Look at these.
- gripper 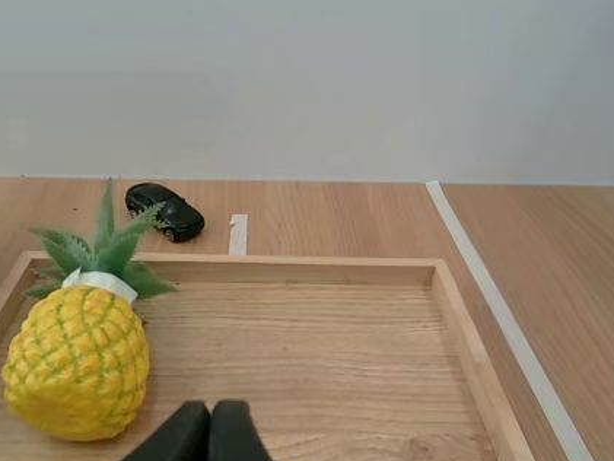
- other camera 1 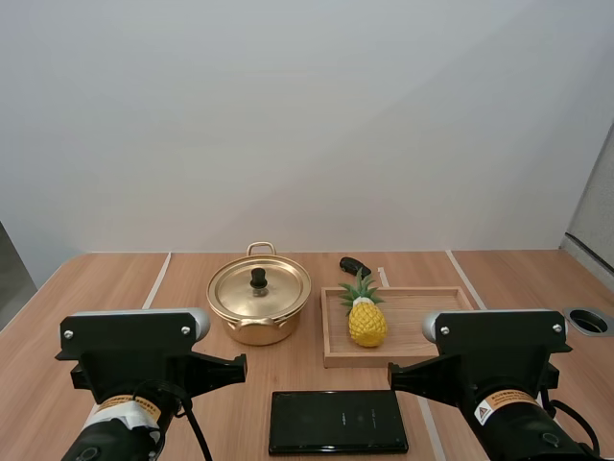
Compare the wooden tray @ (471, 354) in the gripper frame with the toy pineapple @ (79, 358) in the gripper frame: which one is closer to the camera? the toy pineapple
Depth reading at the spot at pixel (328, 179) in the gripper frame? 50.0cm
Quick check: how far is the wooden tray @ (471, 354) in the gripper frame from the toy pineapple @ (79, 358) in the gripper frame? 18.9cm
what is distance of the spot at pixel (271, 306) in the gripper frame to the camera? 33.7cm
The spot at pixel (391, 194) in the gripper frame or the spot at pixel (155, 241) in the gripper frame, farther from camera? the spot at pixel (391, 194) in the gripper frame
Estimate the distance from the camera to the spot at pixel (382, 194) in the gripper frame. 48.3cm
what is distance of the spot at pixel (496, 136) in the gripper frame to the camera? 48.9cm
